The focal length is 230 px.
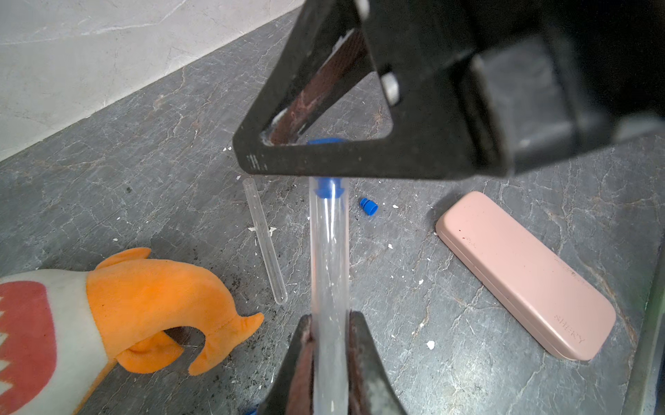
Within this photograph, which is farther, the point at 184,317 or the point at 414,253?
the point at 414,253

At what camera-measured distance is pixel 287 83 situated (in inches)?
2.98

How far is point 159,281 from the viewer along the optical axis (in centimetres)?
20.4

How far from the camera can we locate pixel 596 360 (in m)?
0.223

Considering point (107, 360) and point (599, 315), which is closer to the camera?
point (107, 360)

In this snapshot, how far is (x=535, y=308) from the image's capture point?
21.8cm

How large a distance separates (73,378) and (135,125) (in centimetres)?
31.9

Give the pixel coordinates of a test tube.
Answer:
(329, 251)

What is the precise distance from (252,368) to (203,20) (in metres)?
0.534

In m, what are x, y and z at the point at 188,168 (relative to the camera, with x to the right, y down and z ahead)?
(-0.200, -0.038, 0.324)

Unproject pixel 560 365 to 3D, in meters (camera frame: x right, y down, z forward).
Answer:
(0.218, 0.150, 0.221)

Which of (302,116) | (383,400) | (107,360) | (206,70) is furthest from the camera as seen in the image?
(206,70)

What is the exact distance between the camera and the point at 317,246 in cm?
8.7

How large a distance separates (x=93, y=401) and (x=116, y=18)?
0.464 metres

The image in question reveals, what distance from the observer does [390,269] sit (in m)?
0.263

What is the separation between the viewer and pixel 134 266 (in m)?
0.206

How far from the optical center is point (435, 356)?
0.225 metres

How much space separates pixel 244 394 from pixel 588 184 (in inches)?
18.75
